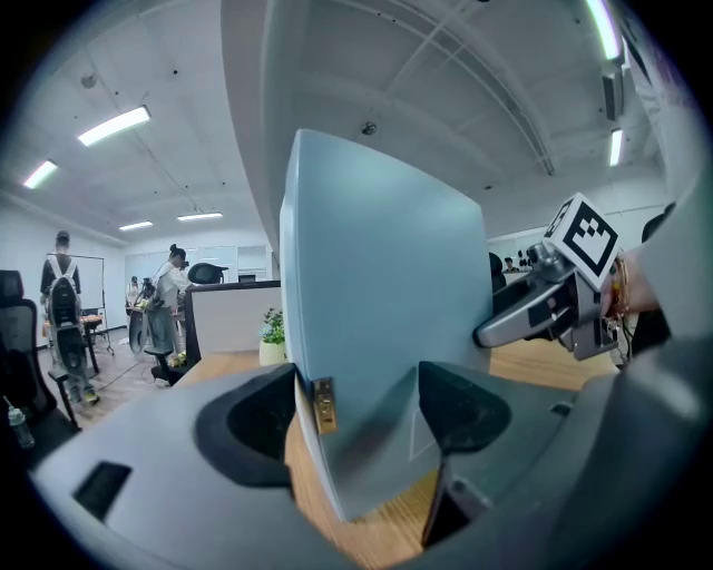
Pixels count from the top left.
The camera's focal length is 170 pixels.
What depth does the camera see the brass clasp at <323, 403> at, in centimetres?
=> Approx. 7.1 centimetres
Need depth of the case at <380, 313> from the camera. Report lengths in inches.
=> Approx. 3.5 inches
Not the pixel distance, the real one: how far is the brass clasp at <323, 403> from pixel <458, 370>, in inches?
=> Approx. 2.7 inches
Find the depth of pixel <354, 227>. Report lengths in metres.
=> Approx. 0.086 metres
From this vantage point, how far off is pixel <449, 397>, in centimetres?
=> Approx. 6.0 centimetres
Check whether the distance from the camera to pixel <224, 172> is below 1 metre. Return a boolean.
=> False
